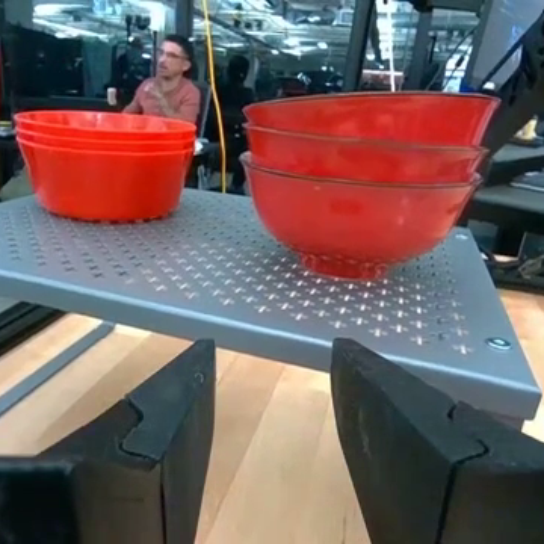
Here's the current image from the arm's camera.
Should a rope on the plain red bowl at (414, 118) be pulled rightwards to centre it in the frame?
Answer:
no
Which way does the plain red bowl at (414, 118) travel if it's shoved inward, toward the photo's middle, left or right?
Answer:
left
